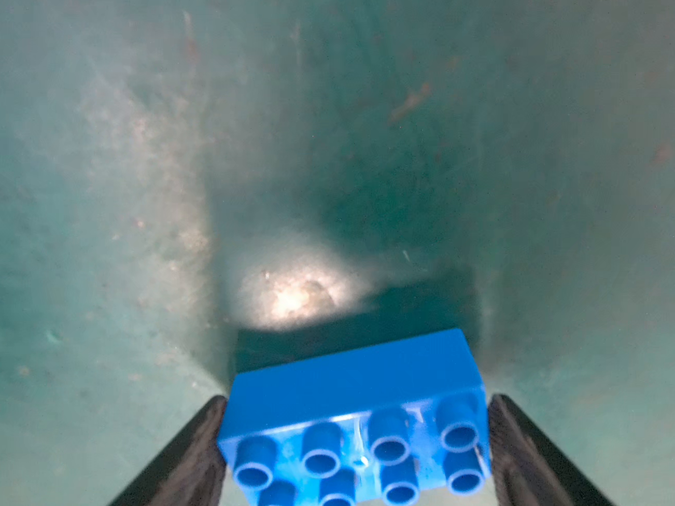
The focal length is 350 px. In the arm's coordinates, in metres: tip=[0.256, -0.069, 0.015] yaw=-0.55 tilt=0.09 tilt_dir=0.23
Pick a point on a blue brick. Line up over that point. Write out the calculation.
Blue brick: pixel (351, 429)
Spot straight below the gripper: (359, 423)
Error right in the image ~ -0.003 m
Error up in the image ~ 0.016 m
Image right, in the arm's axes = (cos(yaw), sin(yaw)) = (cos(-0.55), sin(-0.55)) = (0.853, -0.523)
Image up, in the arm's axes = (-sin(yaw), cos(yaw)) = (0.523, 0.853)
Move = error right * image right + error up * image up = -0.003 * (0.853, -0.523) + 0.016 * (0.523, 0.853) = (0.006, 0.015) m
Goal = tip + move = (0.256, -0.069) + (0.006, 0.015) = (0.262, -0.054) m
Distance to move = sqrt(0.006**2 + 0.015**2) = 0.016 m
Lined up already (within 0.02 m)? 0.016 < 0.02, so yes
